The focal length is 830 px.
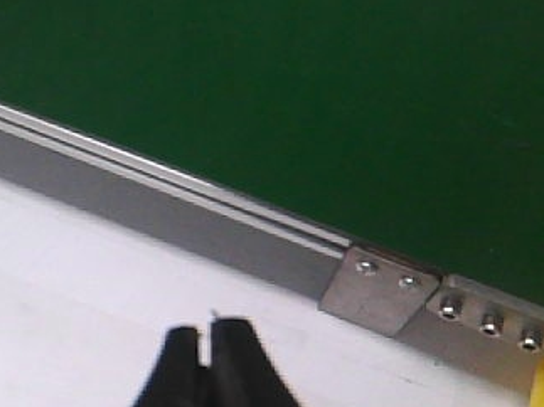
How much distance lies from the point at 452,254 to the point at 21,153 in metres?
0.193

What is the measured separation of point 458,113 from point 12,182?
192 millimetres

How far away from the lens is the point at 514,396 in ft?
1.157

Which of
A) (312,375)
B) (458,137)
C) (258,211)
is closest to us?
(258,211)

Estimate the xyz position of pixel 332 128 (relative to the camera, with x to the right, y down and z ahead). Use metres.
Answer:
(0.023, -0.028, 0.313)

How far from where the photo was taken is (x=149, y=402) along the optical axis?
90mm

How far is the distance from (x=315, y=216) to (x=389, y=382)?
90 millimetres

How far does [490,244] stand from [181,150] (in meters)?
0.115

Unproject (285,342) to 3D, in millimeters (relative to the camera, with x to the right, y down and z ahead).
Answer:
(5, 57, 348)

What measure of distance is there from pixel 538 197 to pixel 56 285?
0.632ft

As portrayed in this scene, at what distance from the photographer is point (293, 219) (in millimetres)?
297

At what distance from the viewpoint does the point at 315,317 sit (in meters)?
0.354

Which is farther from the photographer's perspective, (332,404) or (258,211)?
(332,404)

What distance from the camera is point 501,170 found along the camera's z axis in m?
0.315

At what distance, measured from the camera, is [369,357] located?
35.0 centimetres

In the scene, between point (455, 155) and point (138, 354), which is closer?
point (455, 155)

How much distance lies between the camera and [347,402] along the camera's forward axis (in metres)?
0.341

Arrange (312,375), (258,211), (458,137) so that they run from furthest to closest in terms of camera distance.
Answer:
1. (312,375)
2. (458,137)
3. (258,211)

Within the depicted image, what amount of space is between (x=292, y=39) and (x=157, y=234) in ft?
0.339

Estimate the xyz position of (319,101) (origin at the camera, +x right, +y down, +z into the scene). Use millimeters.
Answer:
(18, -39, 317)

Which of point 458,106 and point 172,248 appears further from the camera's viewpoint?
point 172,248

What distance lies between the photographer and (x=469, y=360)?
1.167 ft

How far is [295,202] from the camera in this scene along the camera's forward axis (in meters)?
0.298
